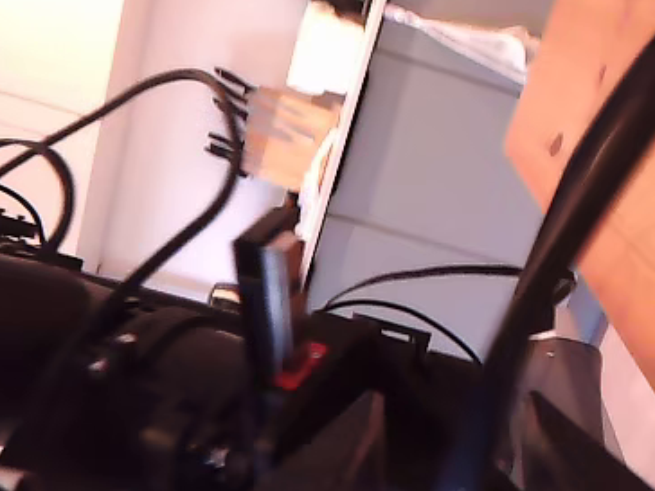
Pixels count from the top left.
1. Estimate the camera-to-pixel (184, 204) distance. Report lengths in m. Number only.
2.59
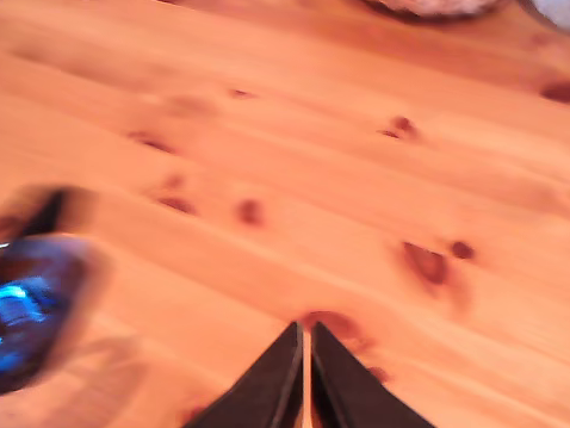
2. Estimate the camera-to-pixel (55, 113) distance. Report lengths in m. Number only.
0.50
